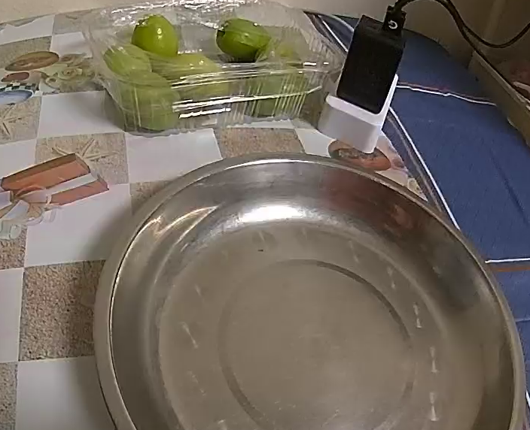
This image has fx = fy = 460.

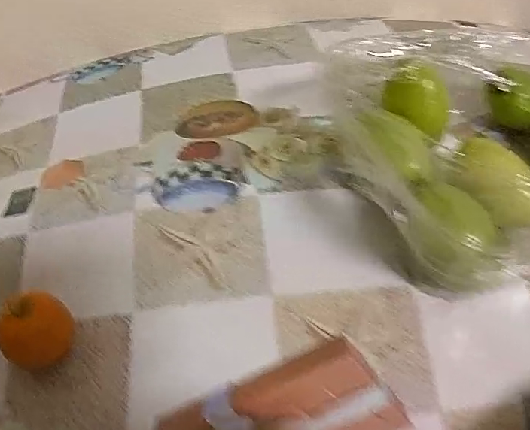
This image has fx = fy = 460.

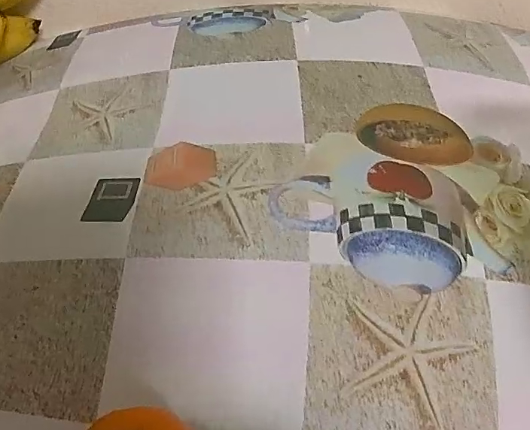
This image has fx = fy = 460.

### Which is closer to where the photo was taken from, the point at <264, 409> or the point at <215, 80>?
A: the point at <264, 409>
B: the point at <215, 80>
A

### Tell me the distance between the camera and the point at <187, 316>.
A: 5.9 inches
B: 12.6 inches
A

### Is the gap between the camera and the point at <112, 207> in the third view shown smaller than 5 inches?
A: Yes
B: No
B

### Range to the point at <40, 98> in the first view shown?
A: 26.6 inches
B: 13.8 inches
B

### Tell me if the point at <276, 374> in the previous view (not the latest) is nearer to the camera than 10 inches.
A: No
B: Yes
B

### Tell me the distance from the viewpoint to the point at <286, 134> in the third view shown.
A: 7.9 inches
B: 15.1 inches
A

